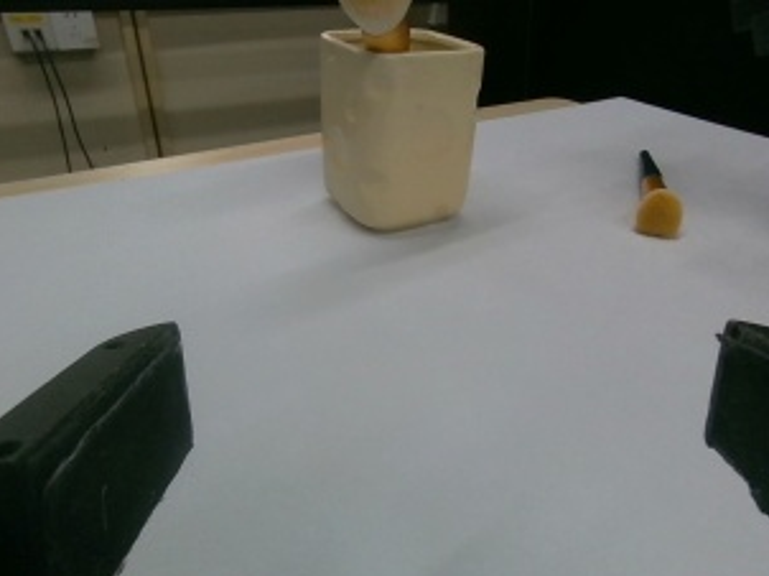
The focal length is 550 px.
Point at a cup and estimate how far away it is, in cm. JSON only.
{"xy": [398, 95], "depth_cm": 30.4}
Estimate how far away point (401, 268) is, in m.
0.324
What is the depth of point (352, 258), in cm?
33.1
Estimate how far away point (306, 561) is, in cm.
17.2
